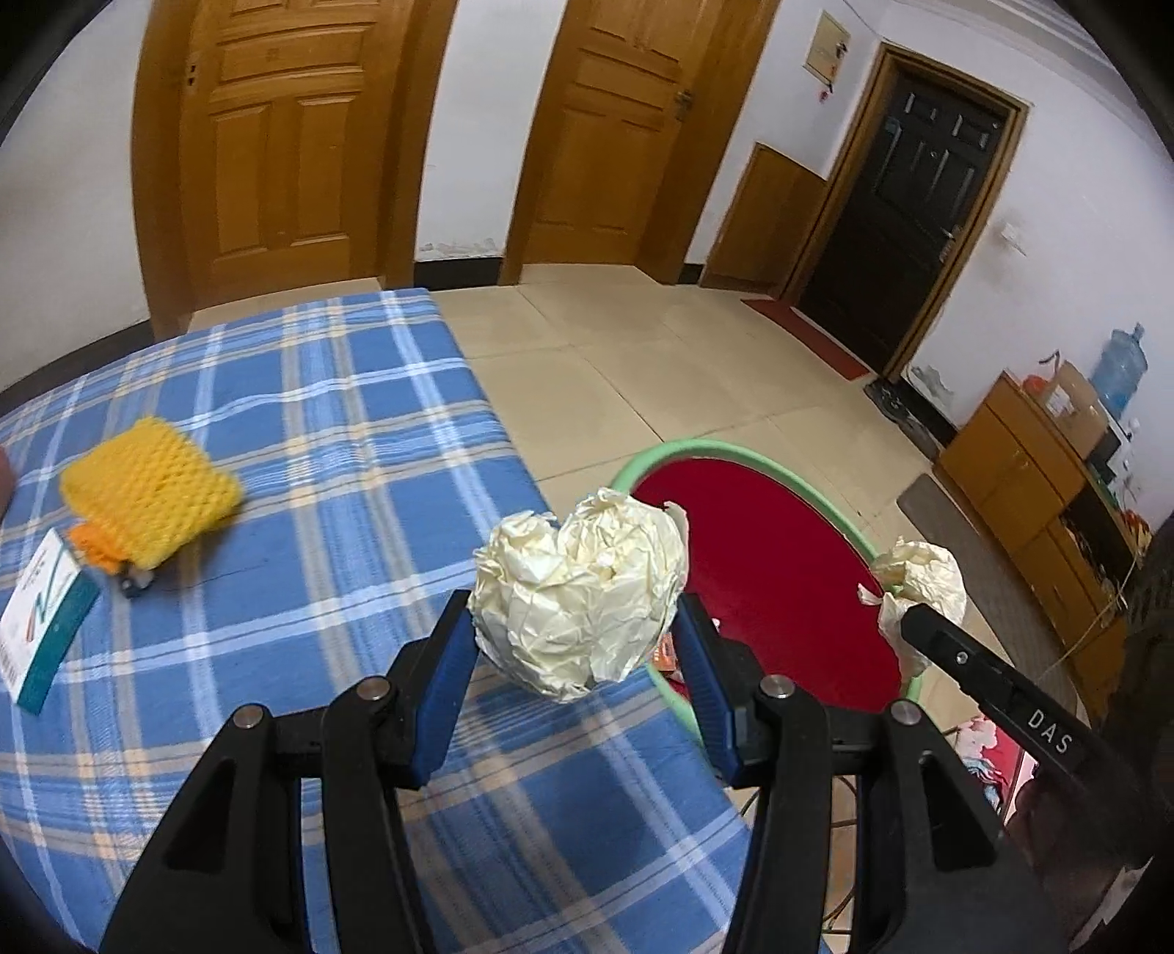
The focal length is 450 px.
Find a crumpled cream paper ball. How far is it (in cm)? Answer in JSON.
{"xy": [580, 588], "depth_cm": 9.9}
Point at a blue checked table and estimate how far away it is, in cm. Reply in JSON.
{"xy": [331, 456], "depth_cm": 21.2}
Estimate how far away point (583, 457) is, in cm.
109.1
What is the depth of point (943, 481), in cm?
151.5
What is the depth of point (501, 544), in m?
0.10
